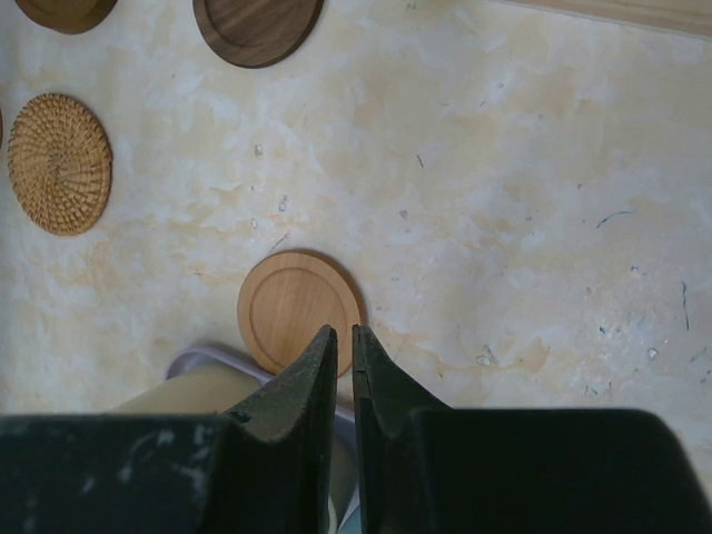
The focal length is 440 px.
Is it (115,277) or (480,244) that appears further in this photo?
(115,277)

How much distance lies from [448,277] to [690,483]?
0.221m

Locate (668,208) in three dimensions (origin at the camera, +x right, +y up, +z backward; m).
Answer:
(0.151, 0.030, -0.209)

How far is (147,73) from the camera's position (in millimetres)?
298

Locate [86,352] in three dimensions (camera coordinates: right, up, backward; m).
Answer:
(-0.225, -0.068, -0.360)

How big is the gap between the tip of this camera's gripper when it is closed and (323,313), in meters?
0.126

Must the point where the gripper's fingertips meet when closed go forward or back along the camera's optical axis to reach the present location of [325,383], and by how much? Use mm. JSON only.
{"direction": "back", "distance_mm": 50}

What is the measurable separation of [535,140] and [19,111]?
386 millimetres

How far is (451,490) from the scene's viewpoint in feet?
0.099

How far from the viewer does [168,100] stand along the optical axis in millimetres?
295

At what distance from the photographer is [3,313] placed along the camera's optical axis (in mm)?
389

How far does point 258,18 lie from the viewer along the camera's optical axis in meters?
0.258

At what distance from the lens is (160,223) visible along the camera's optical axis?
1.028 ft

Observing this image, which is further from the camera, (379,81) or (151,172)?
(151,172)

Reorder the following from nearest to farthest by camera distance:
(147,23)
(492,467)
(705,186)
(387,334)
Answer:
1. (492,467)
2. (705,186)
3. (387,334)
4. (147,23)

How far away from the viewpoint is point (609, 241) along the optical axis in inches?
8.64

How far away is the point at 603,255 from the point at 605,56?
0.318ft

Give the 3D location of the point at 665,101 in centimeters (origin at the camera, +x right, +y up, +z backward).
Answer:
(14.6, 7.9, -20.3)

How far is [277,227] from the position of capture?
0.924 feet

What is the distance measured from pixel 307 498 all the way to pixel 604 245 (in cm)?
21.0

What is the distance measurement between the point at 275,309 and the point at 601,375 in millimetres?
194

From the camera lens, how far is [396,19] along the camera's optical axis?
0.238 meters

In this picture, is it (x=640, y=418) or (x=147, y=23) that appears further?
(x=147, y=23)

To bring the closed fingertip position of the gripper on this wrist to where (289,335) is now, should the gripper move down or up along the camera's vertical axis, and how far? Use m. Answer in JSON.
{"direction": "down", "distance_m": 0.022}

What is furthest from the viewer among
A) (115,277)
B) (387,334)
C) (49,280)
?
(49,280)

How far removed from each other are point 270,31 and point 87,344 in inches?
11.21

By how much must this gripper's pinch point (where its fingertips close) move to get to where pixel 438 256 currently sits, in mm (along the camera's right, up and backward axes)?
(51, 28, -100)
